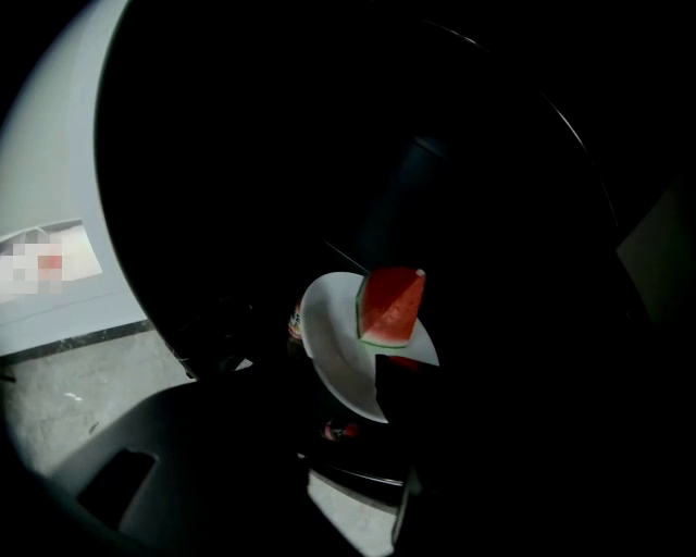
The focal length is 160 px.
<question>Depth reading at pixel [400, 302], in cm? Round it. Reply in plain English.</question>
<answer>The distance between the camera and pixel [400, 302] comes out to 13 cm.</answer>
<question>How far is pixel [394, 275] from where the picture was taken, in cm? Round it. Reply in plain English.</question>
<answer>In this image, the depth of pixel [394, 275] is roughly 14 cm.</answer>
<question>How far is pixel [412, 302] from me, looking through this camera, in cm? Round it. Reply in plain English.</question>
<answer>From the viewpoint of this photo, pixel [412, 302] is 13 cm away.</answer>
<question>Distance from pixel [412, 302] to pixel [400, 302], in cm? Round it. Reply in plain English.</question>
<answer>The segment joining pixel [400, 302] and pixel [412, 302] has a length of 1 cm.</answer>
